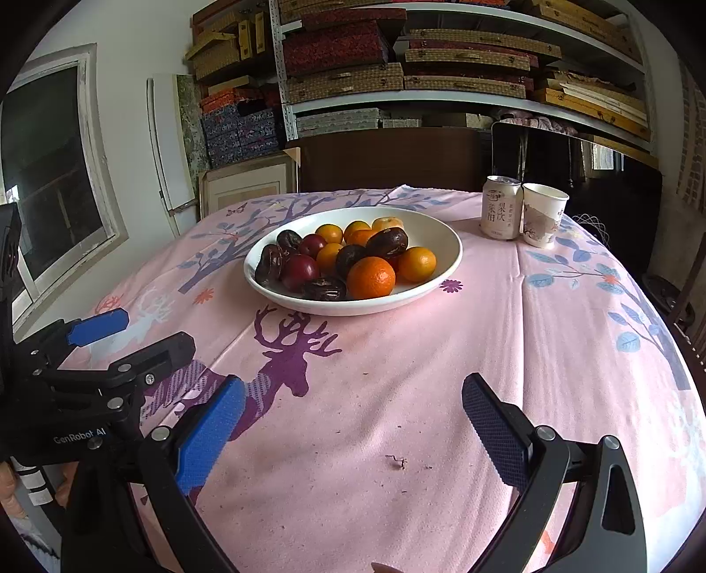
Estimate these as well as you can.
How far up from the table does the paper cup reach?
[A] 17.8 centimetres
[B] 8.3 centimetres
[B] 8.3 centimetres

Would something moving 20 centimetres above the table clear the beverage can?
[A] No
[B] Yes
[B] Yes

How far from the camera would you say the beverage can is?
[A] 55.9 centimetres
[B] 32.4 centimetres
[B] 32.4 centimetres

